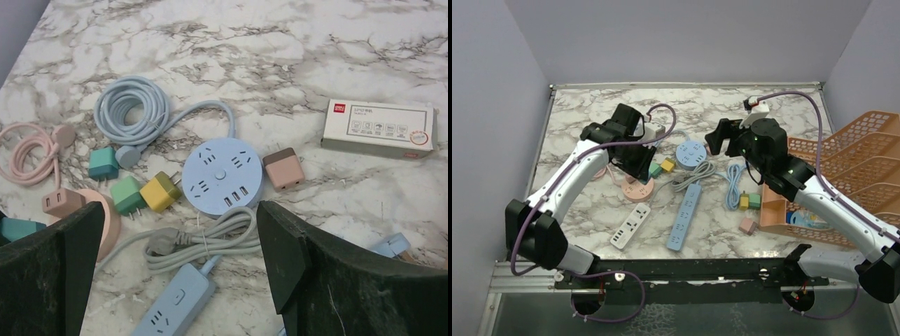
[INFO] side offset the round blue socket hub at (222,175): Right: 0.044 metres.
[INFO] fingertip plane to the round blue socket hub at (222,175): 0.167 metres.
